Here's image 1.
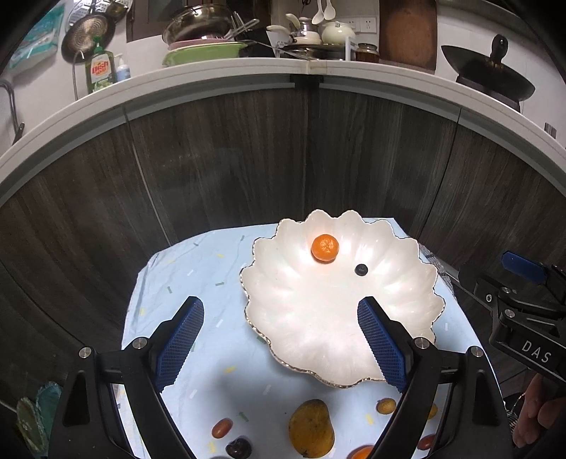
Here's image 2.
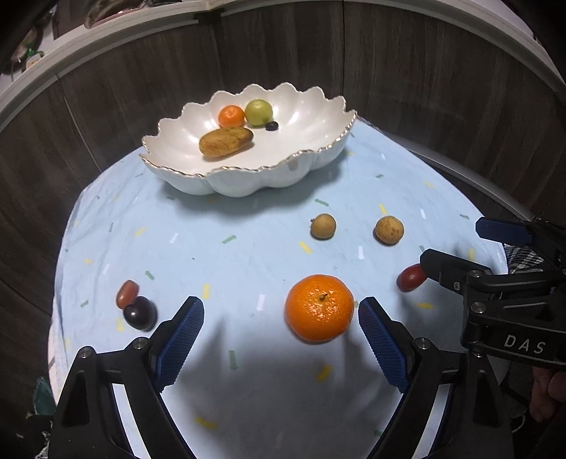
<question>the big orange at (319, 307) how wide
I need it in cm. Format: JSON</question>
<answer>{"value_cm": 4.6}</answer>
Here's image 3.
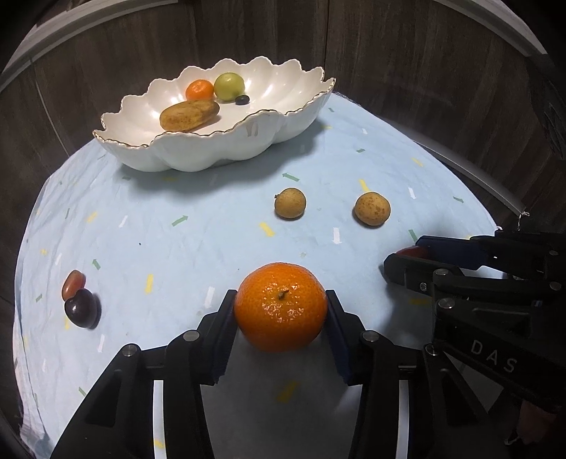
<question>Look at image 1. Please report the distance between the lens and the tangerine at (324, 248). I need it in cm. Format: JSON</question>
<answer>{"value_cm": 34.8}</answer>
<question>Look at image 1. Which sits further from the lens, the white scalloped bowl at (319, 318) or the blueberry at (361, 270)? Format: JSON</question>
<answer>{"value": "blueberry"}</answer>
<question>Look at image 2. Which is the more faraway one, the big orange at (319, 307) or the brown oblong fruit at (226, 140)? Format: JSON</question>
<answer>{"value": "brown oblong fruit"}</answer>
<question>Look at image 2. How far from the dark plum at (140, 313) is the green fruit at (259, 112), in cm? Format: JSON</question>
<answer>{"value_cm": 32.3}</answer>
